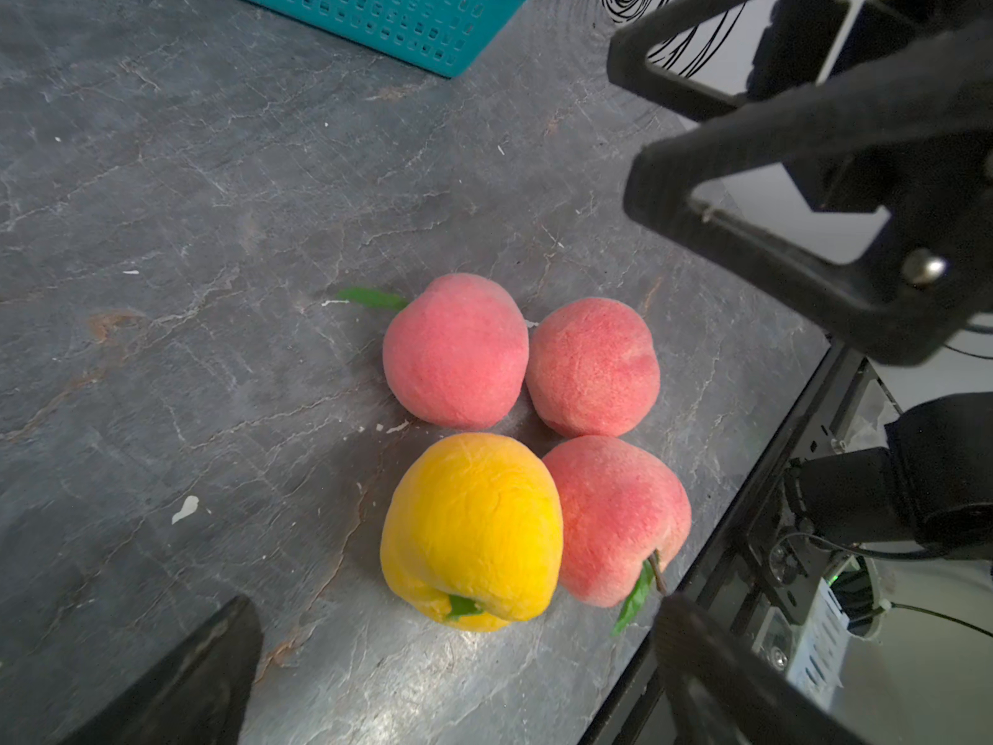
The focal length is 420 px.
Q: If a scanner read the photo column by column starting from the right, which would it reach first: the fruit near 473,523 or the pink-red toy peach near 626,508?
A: The pink-red toy peach
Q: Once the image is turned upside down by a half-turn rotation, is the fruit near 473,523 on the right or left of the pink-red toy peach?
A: Right
